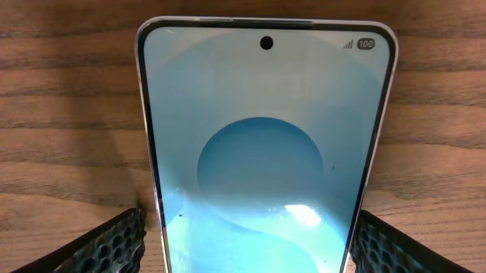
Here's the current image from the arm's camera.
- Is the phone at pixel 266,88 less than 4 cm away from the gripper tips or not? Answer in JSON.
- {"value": false}
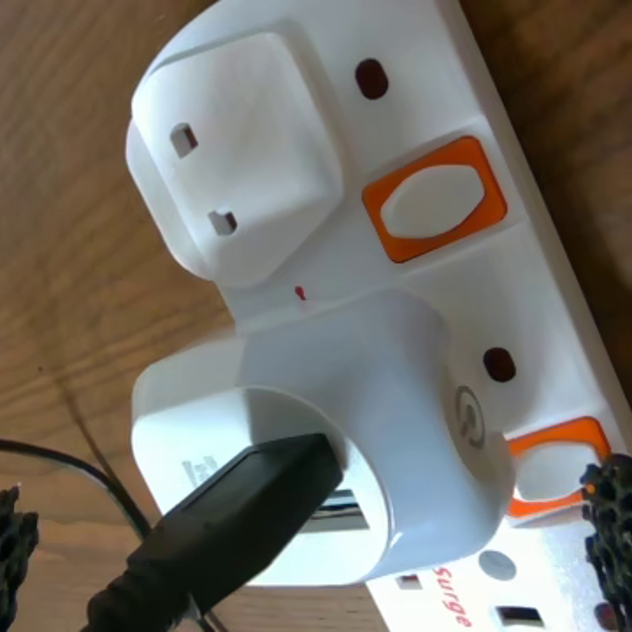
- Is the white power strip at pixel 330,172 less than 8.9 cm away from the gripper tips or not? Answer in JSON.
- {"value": true}
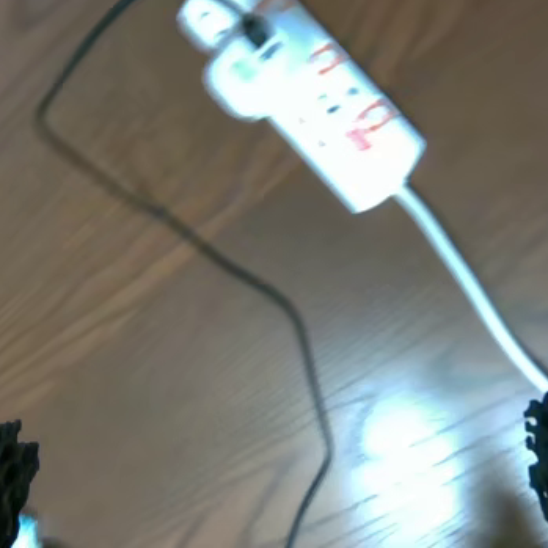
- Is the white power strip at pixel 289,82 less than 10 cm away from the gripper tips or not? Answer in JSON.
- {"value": false}
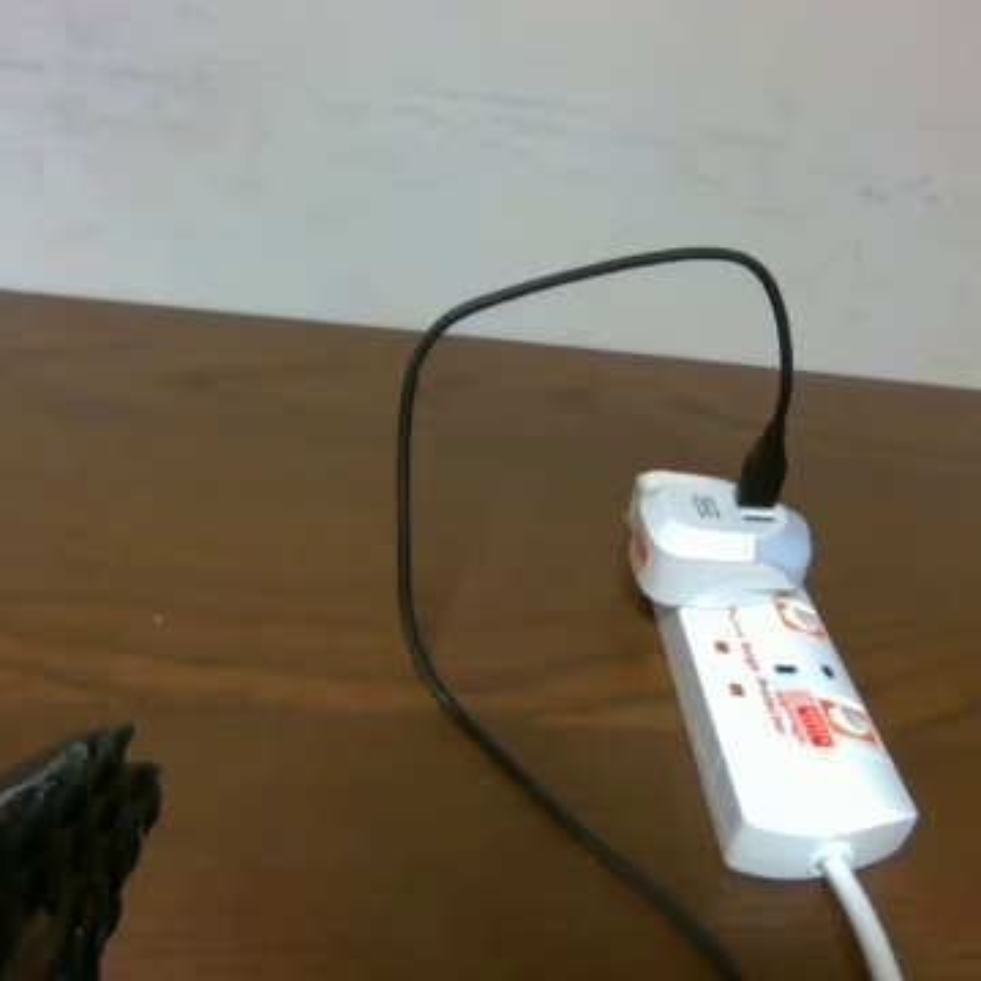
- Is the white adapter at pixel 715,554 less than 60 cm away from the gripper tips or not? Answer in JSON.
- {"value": true}
